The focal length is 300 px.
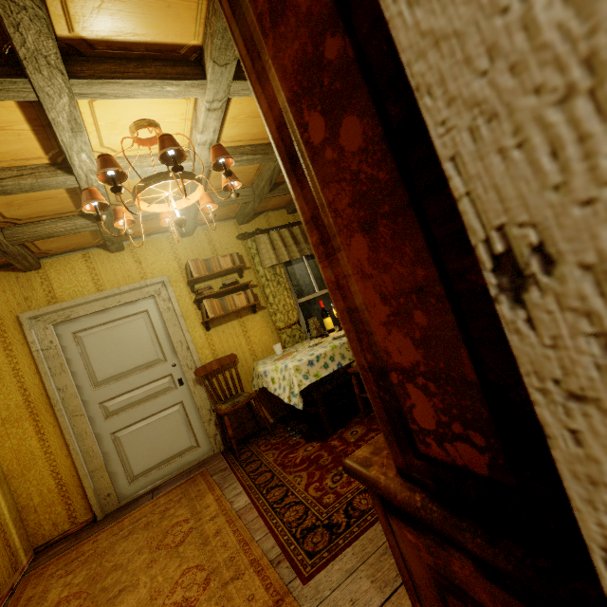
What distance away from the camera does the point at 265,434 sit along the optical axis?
12.6 ft

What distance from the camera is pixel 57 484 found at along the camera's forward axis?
318cm

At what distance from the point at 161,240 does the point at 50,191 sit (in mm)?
1606

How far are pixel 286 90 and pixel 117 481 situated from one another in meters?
4.28

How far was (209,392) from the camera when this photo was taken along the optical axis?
3.76 meters

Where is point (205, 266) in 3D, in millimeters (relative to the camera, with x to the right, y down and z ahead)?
(-1275, -487, 3941)

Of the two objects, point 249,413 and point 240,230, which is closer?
point 249,413

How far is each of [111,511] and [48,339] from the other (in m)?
2.01

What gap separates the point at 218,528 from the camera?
91.0 inches

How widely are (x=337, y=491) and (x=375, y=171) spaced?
238cm

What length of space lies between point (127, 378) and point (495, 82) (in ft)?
13.8

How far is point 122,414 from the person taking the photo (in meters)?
3.55

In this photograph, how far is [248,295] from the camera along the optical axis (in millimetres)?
4125

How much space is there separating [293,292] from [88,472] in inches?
128

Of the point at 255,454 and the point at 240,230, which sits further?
the point at 240,230

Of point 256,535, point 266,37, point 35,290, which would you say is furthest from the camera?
point 35,290

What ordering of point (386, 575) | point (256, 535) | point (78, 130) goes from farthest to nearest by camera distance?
point (256, 535) → point (78, 130) → point (386, 575)

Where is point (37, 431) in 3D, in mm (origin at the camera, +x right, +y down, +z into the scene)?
(-2784, 1335, 3176)

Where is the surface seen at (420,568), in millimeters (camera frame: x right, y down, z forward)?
(271, 613, 702)

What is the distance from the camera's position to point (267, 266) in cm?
436

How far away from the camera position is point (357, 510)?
6.45 feet

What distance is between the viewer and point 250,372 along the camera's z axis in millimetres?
4207

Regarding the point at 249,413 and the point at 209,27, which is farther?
the point at 249,413
